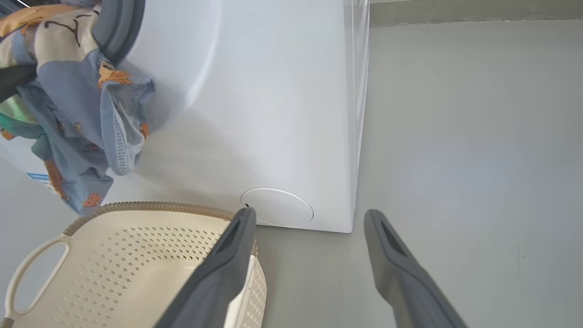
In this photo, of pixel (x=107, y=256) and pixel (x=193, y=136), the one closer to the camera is pixel (x=193, y=136).
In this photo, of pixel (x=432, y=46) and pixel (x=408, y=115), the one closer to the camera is pixel (x=408, y=115).
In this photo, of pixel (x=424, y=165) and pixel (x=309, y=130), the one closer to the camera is pixel (x=309, y=130).
